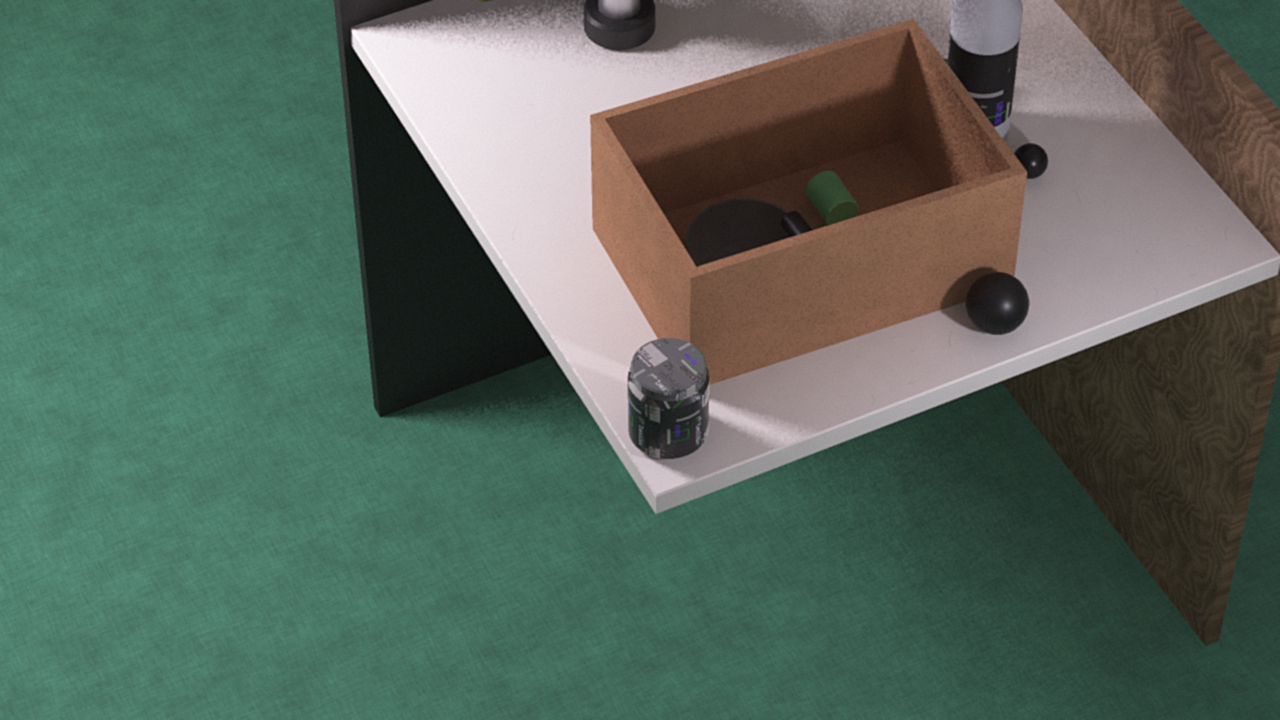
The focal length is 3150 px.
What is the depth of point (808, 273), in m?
3.218
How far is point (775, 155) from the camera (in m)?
3.455
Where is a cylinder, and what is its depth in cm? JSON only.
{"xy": [831, 198], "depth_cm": 340.8}
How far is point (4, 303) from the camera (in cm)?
430.1
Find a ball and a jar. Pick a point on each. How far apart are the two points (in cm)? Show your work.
Ball: at (997, 303), depth ≈ 327.7 cm
Jar: at (668, 398), depth ≈ 314.0 cm
Difference across the image ≈ 35.7 cm
Depth difference = 327.7 - 314.0 = 13.7 cm
Total distance = sqrt(difference across the image^2 + depth difference^2) = sqrt(35.7^2 + 13.7^2) = 38.2 cm
